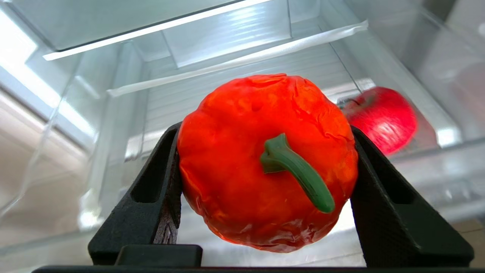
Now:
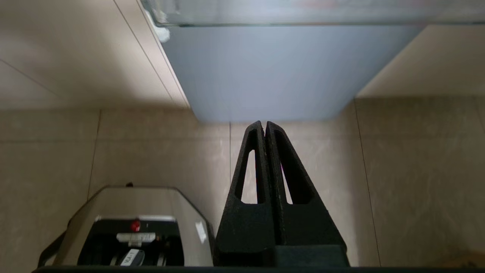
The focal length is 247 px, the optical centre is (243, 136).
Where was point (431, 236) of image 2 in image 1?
out of view
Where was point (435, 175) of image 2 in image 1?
out of view
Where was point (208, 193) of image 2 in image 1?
out of view
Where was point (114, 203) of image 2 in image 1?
out of view
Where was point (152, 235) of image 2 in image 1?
out of view
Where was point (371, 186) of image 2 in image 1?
out of view
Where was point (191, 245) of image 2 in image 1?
out of view
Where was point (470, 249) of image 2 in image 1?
out of view
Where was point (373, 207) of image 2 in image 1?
out of view
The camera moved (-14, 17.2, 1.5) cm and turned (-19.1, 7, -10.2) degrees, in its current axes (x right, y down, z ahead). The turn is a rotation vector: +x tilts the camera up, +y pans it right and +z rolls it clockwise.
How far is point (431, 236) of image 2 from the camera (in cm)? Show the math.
In image 1: out of view, so can't triangulate
Depth ≈ 103.3 cm
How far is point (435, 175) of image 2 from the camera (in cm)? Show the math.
In image 1: out of view, so can't triangulate
Depth ≈ 110.7 cm
